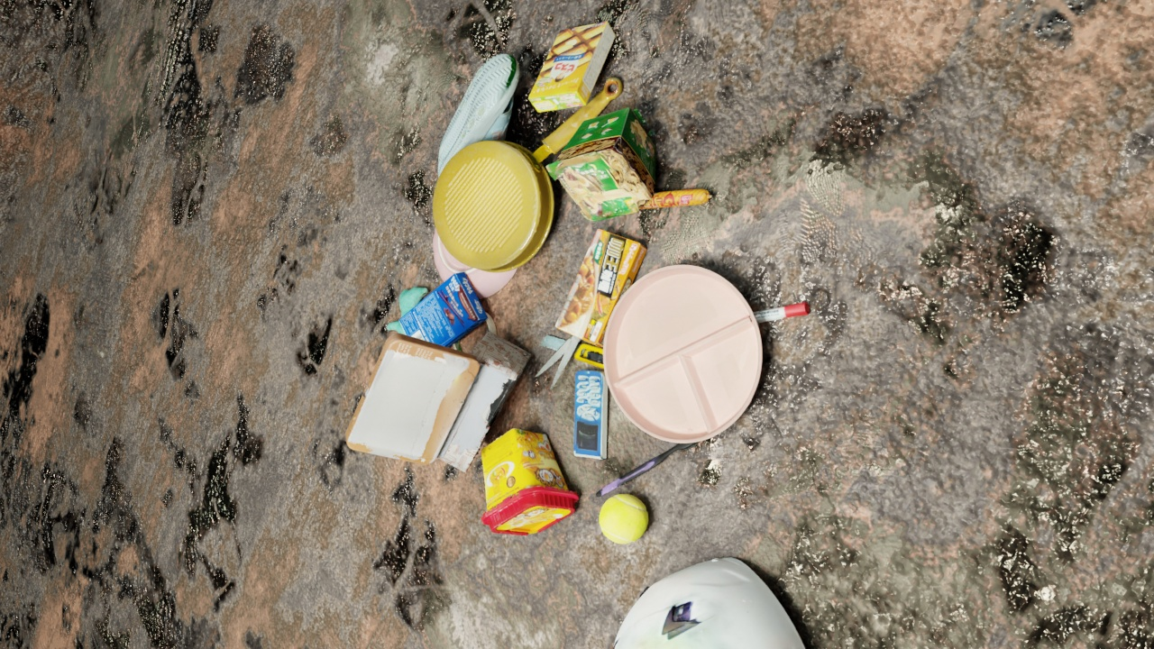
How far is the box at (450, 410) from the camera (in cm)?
116.9
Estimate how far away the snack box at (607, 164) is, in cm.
112.6
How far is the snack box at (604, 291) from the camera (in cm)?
115.6
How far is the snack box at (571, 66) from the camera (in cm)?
119.4
